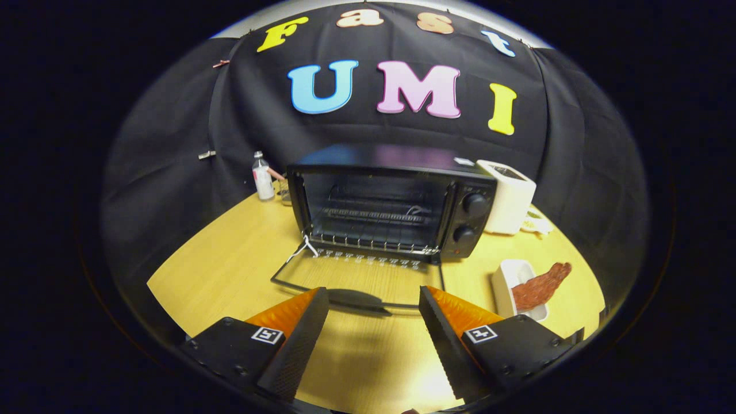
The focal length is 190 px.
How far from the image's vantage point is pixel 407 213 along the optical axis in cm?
40.3

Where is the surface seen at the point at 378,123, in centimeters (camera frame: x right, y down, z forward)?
(1.9, -43.5, 69.9)

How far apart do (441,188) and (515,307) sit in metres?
0.240

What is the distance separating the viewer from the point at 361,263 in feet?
1.070

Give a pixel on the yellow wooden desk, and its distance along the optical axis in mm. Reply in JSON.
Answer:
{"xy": [218, 270], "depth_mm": 290}

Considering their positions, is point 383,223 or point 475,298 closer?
point 475,298

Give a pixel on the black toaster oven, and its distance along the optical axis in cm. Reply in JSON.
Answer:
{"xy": [397, 207], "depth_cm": 41.4}

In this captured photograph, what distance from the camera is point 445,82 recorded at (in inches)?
22.23

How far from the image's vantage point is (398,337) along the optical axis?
7.73 inches

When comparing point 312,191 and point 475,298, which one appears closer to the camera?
point 475,298

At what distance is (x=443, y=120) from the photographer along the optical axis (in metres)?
0.669

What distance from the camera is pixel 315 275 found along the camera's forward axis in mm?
304

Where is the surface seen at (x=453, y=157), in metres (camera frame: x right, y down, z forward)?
(0.159, -0.130, 0.336)

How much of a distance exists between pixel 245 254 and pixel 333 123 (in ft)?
2.167

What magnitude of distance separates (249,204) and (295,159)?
32.0cm

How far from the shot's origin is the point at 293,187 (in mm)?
291

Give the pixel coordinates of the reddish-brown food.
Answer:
(537, 287)

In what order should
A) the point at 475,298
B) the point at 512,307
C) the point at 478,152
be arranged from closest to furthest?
the point at 512,307
the point at 475,298
the point at 478,152

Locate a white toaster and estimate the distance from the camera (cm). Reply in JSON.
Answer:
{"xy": [509, 195], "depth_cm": 34.4}

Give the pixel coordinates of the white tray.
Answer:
[509,276]

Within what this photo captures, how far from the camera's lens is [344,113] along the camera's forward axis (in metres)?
0.676

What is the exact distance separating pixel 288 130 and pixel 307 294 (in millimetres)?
812
